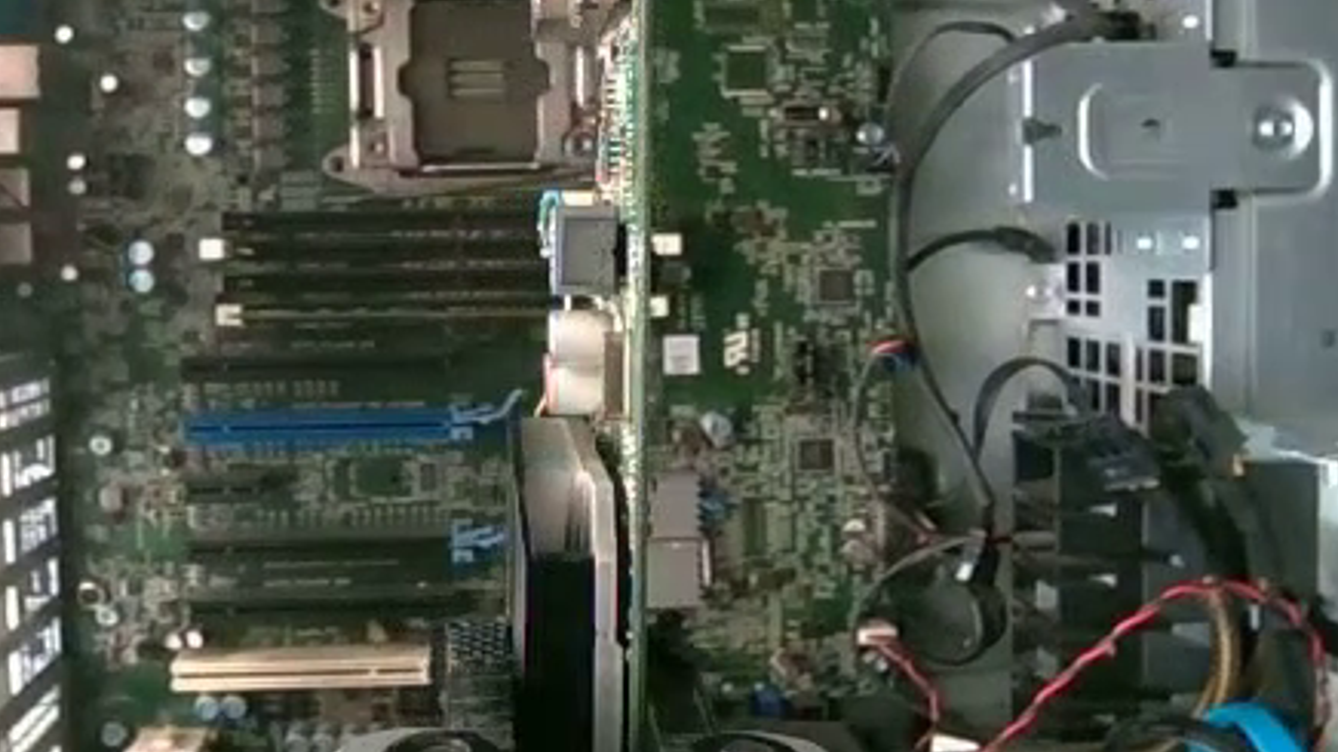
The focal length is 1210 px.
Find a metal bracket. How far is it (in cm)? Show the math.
Position in the image: (1130, 127)
Endpoints: (1018, 134), (1319, 121)
Size in the image = √((1319 − 1018)² + (134 − 121)²) = 301 px
Actual size ≈ 8.5 cm
Distance = focal length × actual size ÷ size in the image = 1210 × 8.5 ÷ 301 = 34.2 cm
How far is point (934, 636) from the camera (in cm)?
41.4
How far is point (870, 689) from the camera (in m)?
0.417
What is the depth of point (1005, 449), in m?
0.415
